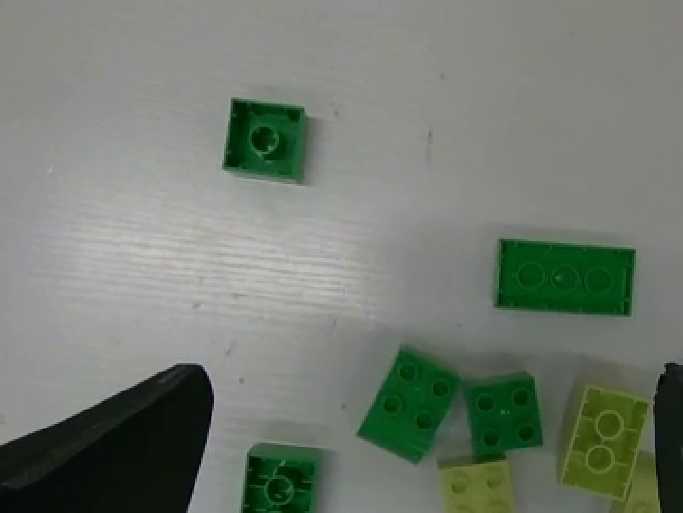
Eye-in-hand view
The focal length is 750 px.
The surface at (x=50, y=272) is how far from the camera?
Approx. 36.1 cm.

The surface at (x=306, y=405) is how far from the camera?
Approx. 35.0 cm.

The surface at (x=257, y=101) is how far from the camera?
Approx. 35.6 cm.

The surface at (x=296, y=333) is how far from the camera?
Approx. 35.2 cm.

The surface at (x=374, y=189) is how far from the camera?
Approx. 35.2 cm.

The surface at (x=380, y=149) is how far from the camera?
Approx. 35.2 cm.

